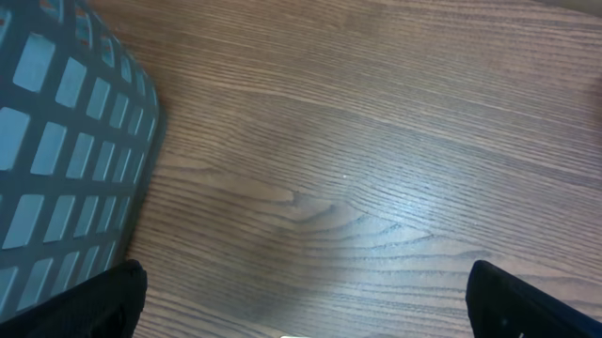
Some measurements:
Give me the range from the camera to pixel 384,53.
Depth: 30.4 centimeters.
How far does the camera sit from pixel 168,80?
It's about 30.6 centimeters away.
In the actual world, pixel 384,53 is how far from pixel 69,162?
approx 27.5 centimeters
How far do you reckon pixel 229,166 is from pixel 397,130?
Approximately 16.5 centimeters.
